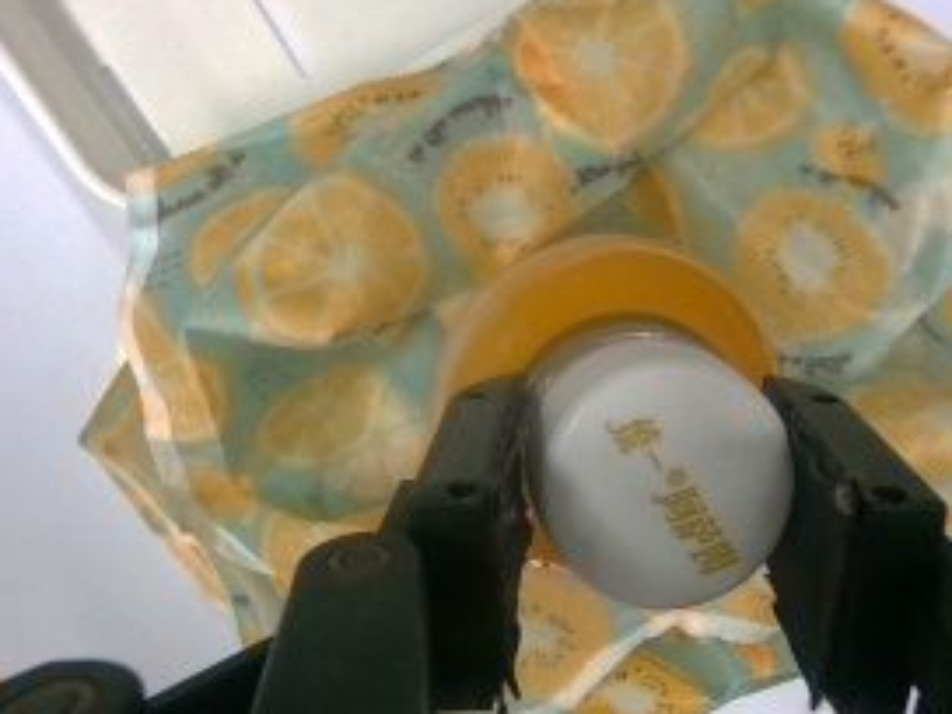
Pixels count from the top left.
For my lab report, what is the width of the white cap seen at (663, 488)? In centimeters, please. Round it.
3 cm

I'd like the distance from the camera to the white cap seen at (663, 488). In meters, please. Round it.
0.09 m

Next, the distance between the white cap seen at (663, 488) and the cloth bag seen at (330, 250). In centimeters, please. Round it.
13 cm

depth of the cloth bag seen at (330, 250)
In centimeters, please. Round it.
19 cm

